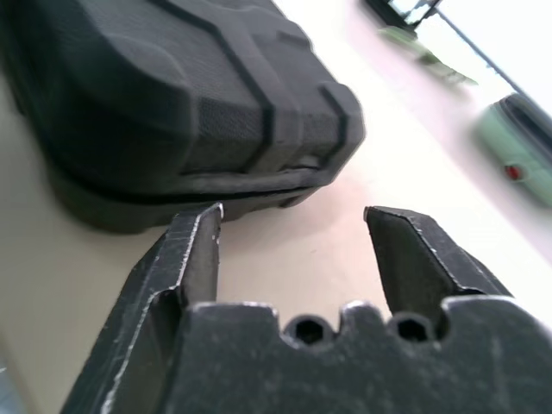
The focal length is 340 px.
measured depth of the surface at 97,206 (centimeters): 12.8
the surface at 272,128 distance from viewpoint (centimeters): 13.2
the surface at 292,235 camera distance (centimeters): 18.7
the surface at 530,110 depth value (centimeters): 49.0
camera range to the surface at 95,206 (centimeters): 12.8
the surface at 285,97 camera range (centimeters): 14.3
